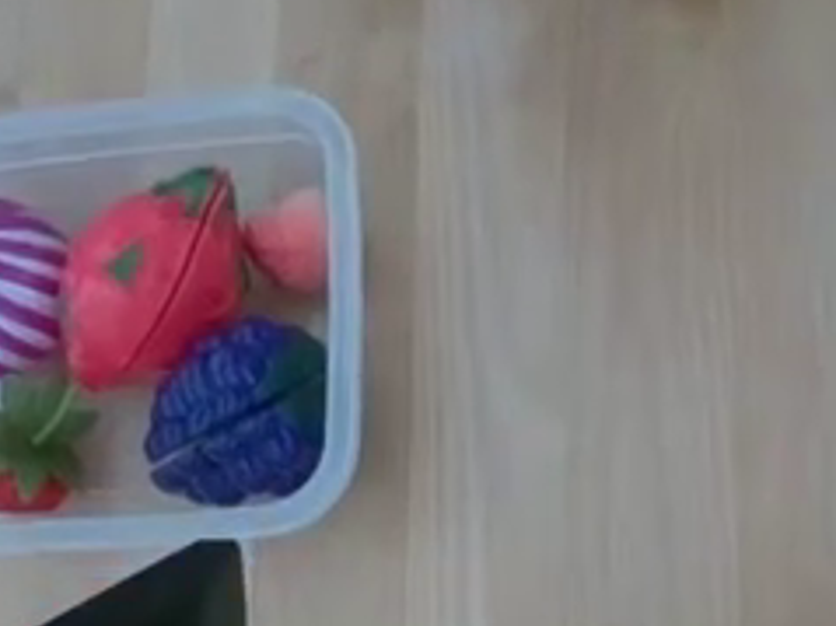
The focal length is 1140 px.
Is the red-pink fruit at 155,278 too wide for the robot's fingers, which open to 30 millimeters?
Yes
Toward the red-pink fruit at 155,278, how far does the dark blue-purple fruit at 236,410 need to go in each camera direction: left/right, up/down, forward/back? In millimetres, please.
left: 25, up: 36, forward: 13
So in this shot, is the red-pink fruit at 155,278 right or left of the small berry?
right
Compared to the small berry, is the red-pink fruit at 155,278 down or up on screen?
up
